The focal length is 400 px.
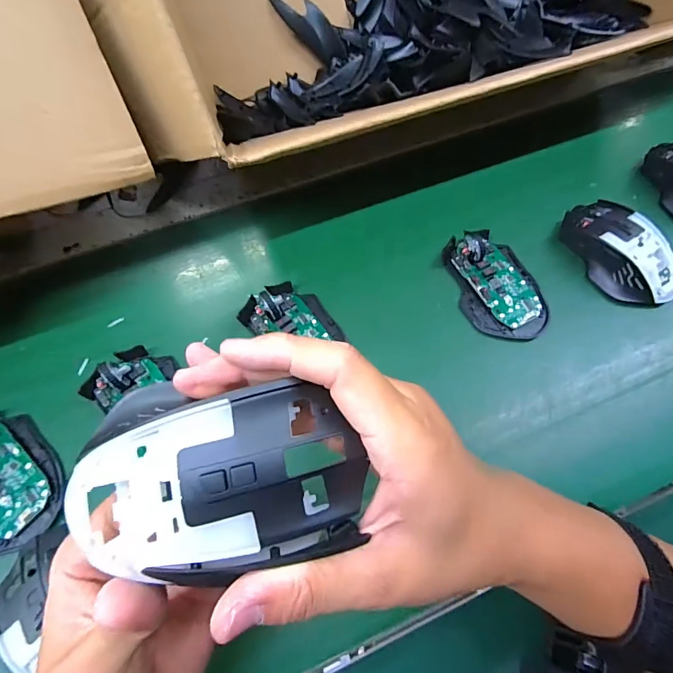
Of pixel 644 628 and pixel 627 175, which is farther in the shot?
pixel 627 175

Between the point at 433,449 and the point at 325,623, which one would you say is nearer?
the point at 433,449

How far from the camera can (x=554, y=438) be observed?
0.30 meters

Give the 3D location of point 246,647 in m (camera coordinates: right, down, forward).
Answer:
(-0.058, 0.206, 0.285)

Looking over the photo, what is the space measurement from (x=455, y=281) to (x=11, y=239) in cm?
44.0

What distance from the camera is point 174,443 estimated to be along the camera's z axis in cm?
14.6

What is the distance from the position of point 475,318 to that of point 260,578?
278 millimetres

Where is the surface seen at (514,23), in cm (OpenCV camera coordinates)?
(19.1, -33.5, 39.4)

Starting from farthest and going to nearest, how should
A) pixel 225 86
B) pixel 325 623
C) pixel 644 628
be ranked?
1. pixel 225 86
2. pixel 325 623
3. pixel 644 628

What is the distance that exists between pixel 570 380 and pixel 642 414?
0.196 feet

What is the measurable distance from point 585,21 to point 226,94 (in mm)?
416

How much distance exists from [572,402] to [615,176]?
0.895 feet

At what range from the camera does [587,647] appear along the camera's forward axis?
19.9cm

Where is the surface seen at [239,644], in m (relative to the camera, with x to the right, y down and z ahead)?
(-0.063, 0.204, 0.285)

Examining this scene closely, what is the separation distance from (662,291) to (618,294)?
3.3 cm

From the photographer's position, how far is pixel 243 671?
0.28 m

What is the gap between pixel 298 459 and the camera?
0.487ft

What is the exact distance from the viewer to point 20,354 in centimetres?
38.0

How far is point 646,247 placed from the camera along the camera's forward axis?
1.071ft

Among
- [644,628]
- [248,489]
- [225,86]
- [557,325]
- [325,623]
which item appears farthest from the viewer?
[225,86]

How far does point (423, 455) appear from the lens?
0.475ft

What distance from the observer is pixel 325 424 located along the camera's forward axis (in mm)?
158
